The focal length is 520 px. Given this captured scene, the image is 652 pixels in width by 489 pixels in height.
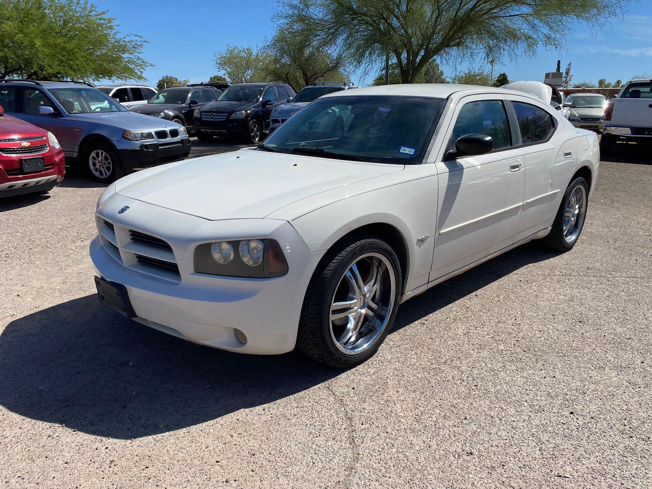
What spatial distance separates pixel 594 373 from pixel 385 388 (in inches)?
51.1

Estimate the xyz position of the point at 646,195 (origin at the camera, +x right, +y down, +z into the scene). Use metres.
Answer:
(5.35, -0.82, 8.62)

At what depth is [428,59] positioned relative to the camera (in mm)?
17297

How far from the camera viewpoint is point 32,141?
715 centimetres

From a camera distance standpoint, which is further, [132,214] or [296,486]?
[132,214]

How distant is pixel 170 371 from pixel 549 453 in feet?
6.93

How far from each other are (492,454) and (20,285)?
12.9 feet

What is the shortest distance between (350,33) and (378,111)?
14.5m

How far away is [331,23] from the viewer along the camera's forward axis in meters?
17.2

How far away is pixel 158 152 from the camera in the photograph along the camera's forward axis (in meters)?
9.16

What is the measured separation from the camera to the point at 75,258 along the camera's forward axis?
5.07 meters

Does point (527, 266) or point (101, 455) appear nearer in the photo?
point (101, 455)

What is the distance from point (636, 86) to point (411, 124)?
12.4 metres

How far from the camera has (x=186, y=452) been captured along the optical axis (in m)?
2.45

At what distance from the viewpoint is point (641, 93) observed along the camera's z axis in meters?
13.1

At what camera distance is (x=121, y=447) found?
2.46 meters

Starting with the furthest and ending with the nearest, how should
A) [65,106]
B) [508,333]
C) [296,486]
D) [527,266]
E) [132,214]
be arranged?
1. [65,106]
2. [527,266]
3. [508,333]
4. [132,214]
5. [296,486]

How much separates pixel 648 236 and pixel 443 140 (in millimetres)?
3956

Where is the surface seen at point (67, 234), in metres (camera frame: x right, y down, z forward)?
(-2.92, -0.11, 5.85)

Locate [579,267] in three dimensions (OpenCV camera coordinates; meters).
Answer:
(2.43, 0.22, 4.96)

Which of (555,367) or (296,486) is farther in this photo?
(555,367)

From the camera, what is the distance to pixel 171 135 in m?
9.61

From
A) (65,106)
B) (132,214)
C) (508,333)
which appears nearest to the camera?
(132,214)
